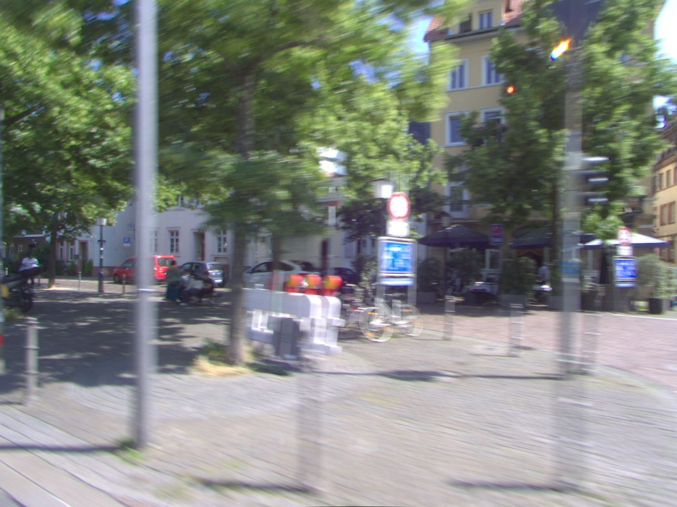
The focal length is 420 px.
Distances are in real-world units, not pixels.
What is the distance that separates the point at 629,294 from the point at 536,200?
192 inches

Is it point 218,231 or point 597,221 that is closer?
point 218,231

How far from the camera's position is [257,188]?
552 centimetres

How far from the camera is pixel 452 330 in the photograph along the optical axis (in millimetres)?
9959

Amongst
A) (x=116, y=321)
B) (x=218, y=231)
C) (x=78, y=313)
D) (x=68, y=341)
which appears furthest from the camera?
(x=78, y=313)

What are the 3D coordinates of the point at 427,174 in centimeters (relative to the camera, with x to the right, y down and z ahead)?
(445, -380, 2064)

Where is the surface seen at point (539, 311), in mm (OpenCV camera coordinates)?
(7145, 1982, 14458)

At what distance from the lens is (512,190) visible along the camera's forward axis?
13837mm

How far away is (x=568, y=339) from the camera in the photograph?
5.52m

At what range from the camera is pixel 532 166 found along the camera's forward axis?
14326 mm

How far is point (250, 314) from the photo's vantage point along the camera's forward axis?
7230 millimetres

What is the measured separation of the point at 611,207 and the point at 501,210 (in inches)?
156

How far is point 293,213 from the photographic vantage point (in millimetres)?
6624

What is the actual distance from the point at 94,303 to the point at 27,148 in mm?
5441

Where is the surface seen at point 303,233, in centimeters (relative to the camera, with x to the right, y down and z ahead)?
(-54, -29, 650)

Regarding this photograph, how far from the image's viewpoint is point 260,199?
6035 millimetres

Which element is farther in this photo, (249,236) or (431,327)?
(431,327)

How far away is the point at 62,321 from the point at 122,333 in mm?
2492

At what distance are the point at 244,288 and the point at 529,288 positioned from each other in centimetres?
1231

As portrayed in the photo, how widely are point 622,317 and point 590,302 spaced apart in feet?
5.85

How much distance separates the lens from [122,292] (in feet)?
65.0

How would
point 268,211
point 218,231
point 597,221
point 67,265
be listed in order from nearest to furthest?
point 218,231, point 268,211, point 597,221, point 67,265

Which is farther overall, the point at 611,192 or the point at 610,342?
the point at 611,192
